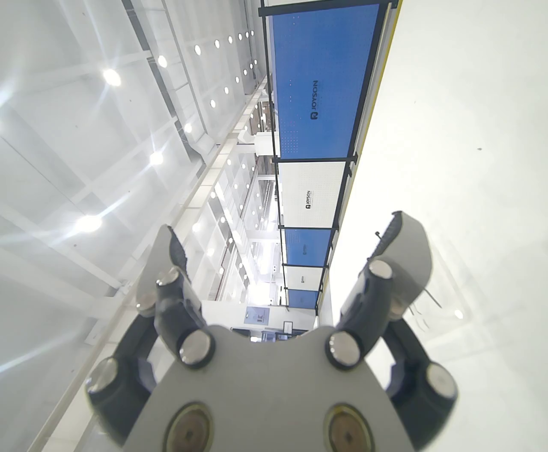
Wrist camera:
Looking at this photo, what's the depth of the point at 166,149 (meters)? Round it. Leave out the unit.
3.6
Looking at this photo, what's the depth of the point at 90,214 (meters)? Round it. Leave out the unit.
2.6
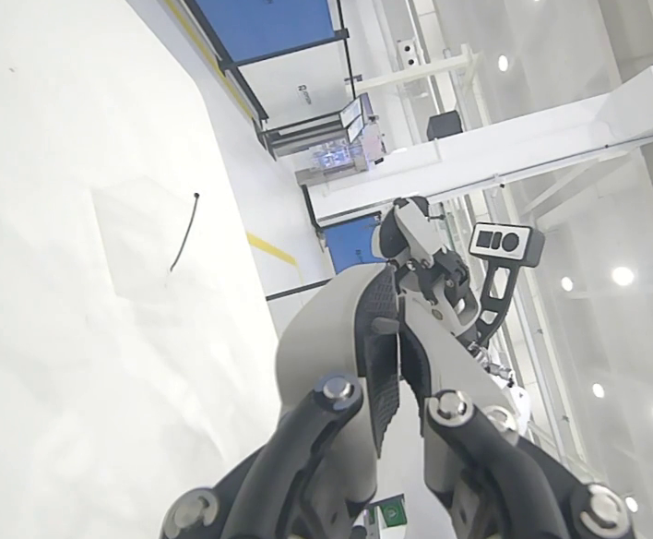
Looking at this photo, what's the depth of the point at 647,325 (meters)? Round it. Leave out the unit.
3.1
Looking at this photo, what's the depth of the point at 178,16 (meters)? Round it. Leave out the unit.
2.0
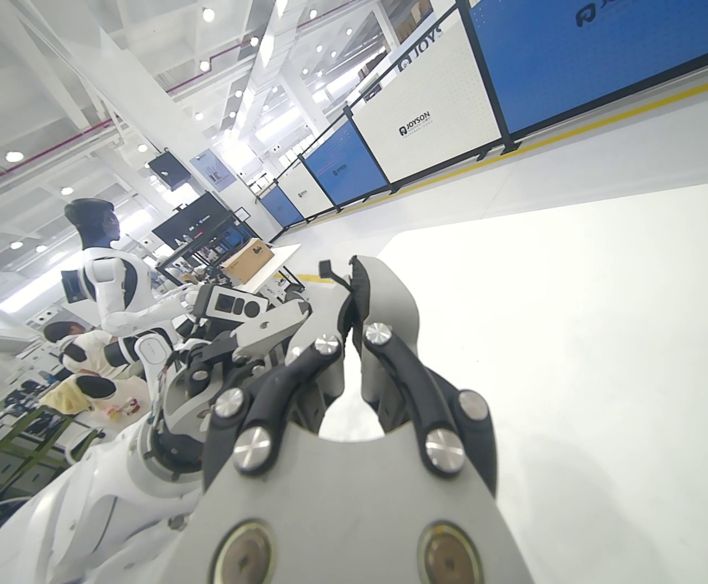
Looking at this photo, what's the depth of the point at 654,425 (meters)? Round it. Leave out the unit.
0.2
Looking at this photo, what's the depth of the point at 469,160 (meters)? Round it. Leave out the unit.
2.5
